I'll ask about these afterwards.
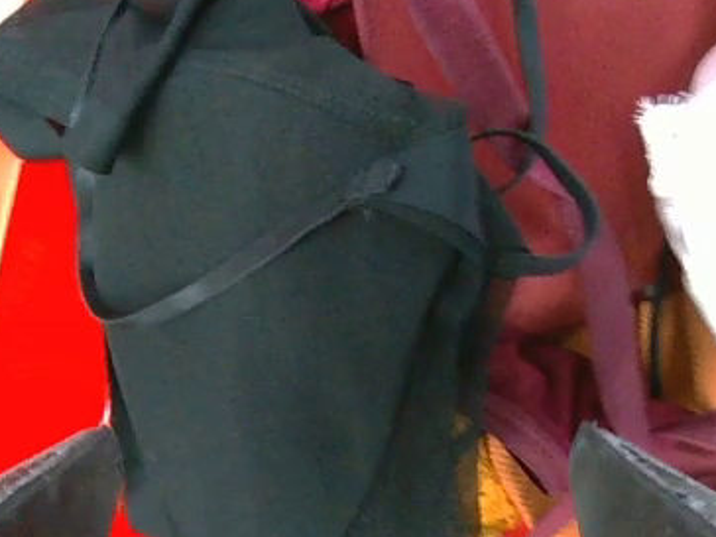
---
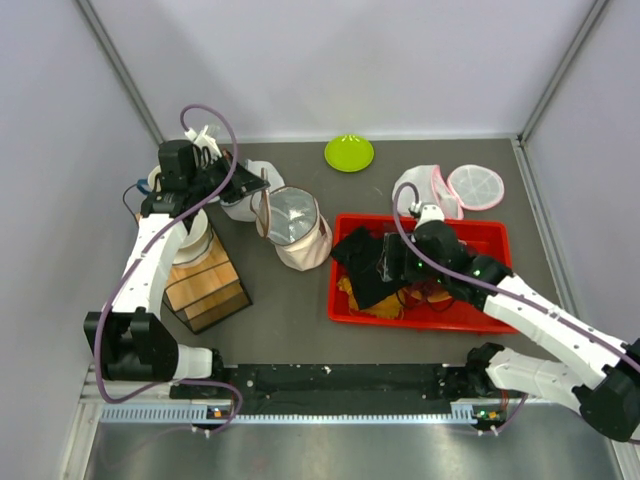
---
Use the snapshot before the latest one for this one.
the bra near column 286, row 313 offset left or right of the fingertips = left 1.3 cm
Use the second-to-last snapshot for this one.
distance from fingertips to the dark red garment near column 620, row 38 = 13.6 cm
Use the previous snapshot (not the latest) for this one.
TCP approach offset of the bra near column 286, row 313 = 3.0 cm
